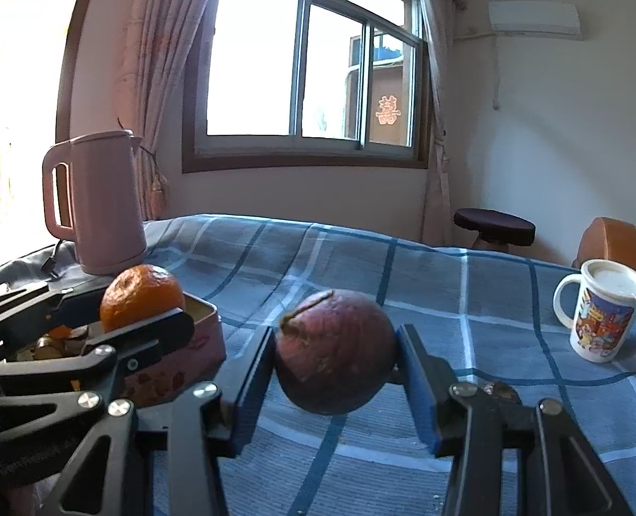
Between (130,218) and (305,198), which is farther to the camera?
(305,198)

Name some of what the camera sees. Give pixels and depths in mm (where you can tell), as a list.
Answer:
- round purple-brown fruit [335, 351]: 94 mm
- printed white mug [602, 317]
- orange [142, 296]: 120 mm
- tin [199, 337]

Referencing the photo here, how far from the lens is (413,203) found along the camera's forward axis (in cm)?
229.1

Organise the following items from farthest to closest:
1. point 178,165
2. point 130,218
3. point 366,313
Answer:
point 178,165, point 130,218, point 366,313

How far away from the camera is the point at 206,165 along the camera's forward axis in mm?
1195

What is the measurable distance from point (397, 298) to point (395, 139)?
2.11m

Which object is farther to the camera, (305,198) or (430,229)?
(430,229)

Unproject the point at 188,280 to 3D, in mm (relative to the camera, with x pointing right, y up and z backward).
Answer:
(-186, -32, -404)

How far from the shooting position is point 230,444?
64 mm

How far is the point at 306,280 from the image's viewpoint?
1.281ft

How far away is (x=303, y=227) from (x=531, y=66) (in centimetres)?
248.3

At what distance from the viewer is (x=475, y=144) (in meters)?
2.18

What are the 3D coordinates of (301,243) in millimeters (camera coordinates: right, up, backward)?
(-24, 22, -444)

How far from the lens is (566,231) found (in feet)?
5.66

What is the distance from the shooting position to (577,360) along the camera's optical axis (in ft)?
0.75

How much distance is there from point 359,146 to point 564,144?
159.5cm

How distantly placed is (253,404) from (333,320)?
0.04m

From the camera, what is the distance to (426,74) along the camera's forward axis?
1.98 m
